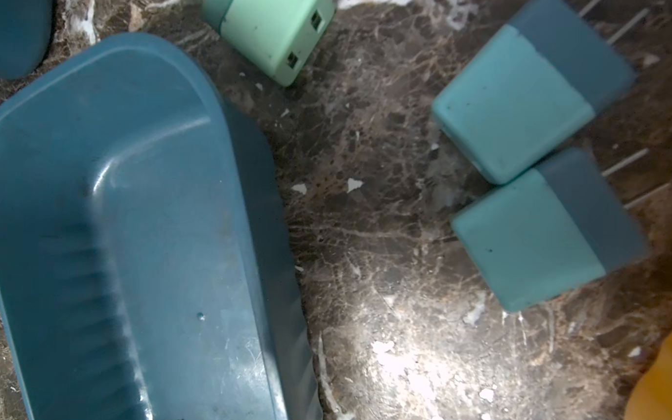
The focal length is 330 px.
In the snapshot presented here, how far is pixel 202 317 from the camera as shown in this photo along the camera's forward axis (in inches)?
7.56

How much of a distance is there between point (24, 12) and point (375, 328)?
0.27m

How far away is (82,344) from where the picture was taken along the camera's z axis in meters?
0.17

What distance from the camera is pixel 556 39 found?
0.13 metres

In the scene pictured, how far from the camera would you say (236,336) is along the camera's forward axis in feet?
0.62

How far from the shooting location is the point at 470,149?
0.14 metres

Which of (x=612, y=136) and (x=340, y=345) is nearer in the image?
(x=612, y=136)

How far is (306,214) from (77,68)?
0.383ft

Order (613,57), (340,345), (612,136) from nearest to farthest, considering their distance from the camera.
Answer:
(613,57), (612,136), (340,345)

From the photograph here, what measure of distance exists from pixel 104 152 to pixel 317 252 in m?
0.14

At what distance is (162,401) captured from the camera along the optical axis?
0.20 metres

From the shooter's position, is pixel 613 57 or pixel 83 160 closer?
pixel 613 57

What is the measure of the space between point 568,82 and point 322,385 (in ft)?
0.54

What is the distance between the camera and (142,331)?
7.88 inches

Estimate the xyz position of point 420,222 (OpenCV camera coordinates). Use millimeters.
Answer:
(38, 7, 164)

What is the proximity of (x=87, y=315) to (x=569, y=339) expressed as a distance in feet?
0.84

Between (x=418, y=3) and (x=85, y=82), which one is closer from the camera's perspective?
(x=85, y=82)

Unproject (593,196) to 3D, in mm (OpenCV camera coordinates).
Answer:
(83, -3, 125)

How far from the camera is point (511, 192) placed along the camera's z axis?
0.13 meters

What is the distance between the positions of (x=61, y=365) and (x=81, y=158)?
0.12m

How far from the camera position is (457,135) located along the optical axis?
5.32 inches

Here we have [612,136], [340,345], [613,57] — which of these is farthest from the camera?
[340,345]

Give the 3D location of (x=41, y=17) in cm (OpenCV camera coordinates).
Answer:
(-18.9, -11.5, 19.8)
